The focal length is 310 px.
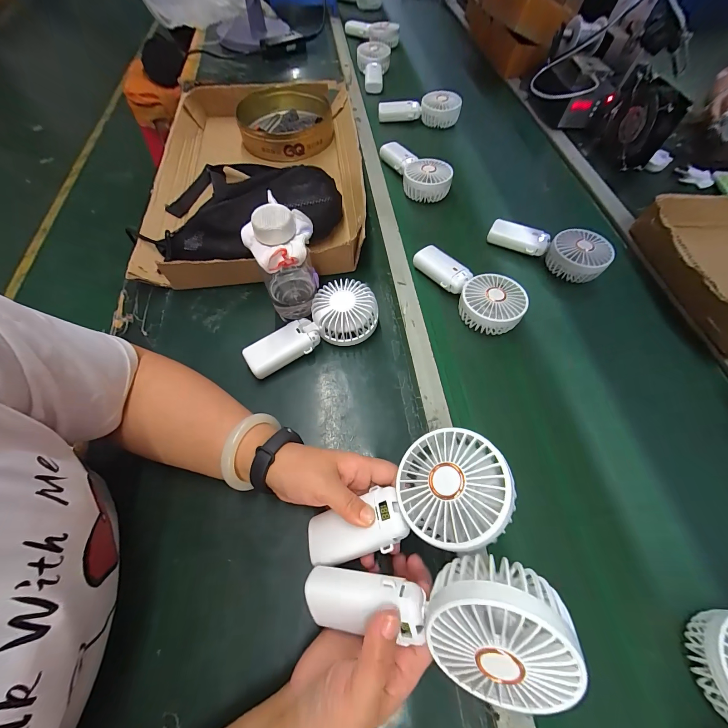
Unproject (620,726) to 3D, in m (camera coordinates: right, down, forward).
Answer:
(0.219, 0.310, 0.264)

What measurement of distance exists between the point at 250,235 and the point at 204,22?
899 mm

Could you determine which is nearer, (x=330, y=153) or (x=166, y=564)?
(x=166, y=564)

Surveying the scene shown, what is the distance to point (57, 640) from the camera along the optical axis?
18.2 centimetres

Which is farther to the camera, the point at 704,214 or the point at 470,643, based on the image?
the point at 704,214

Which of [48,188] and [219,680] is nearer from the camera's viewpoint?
[219,680]

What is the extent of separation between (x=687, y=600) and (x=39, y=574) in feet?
1.753

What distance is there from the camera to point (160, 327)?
16.84 inches

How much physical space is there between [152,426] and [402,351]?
11.40 inches

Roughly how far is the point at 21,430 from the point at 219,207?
0.359 meters

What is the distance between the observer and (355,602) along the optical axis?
0.748 ft

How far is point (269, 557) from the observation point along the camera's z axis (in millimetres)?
306

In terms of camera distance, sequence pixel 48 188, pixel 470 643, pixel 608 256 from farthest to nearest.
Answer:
1. pixel 48 188
2. pixel 608 256
3. pixel 470 643

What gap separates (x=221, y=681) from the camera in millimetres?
260

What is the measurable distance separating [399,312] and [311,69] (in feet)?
2.615

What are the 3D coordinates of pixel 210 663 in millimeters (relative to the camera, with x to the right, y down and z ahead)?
(-132, 258, 265)

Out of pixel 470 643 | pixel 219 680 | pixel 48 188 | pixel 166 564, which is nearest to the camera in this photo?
pixel 470 643

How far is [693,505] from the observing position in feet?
1.225

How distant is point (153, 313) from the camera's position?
0.435 meters

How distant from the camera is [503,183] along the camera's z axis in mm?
594

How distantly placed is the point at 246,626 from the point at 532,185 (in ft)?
2.551

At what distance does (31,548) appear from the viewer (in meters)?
0.180

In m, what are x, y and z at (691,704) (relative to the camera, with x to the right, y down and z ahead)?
(0.281, 0.292, 0.265)
